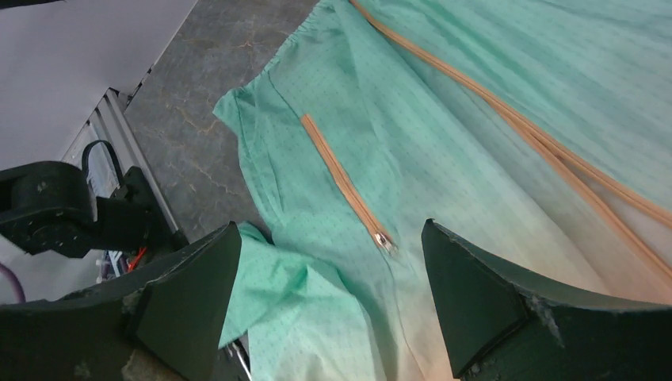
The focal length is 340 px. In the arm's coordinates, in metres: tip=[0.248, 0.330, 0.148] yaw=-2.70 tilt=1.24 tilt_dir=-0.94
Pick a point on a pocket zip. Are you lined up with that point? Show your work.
Pocket zip: at (344, 182)
Spot straight below the gripper: (412, 257)
Error right in the image: about -0.057 m
Error up in the image: about 0.069 m
Image right, in the arm's axes = (cos(yaw), sin(yaw)) = (cos(-2.70), sin(-2.70)) = (-0.904, -0.427)
Image up, in the arm's axes = (-sin(yaw), cos(yaw)) = (0.427, -0.904)
Move = error right * image right + error up * image up = -0.057 * (-0.904, -0.427) + 0.069 * (0.427, -0.904) = (0.081, -0.038) m
Target = tip + move = (0.248, 0.330) + (0.081, -0.038) = (0.329, 0.292) m
Distance to move = sqrt(0.081^2 + (-0.038)^2) = 0.089 m
Lined up (within 0.02 m)? 0.089 >= 0.02, so no
